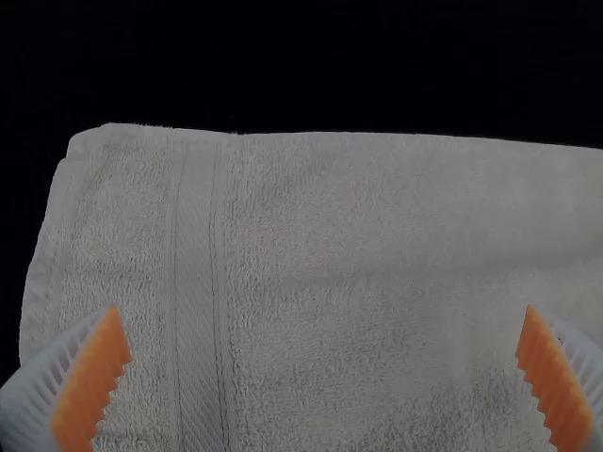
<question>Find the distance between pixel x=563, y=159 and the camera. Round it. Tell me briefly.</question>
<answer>The distance between the lens and pixel x=563, y=159 is 29cm.</answer>
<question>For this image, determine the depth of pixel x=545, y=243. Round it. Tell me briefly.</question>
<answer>In camera coordinates, pixel x=545, y=243 has a depth of 25cm.</answer>
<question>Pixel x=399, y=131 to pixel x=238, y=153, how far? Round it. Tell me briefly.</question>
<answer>Pixel x=238, y=153 lies at a distance from pixel x=399, y=131 of about 9cm.</answer>
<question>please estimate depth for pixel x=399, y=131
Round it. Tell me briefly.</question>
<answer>The camera sees pixel x=399, y=131 at a depth of 27cm.</answer>
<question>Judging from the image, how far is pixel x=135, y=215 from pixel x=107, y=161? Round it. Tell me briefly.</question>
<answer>The estimated distance from pixel x=107, y=161 to pixel x=135, y=215 is 3cm.</answer>
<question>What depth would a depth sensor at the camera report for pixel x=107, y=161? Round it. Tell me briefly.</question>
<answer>From where the picture was taken, pixel x=107, y=161 is about 22cm away.</answer>
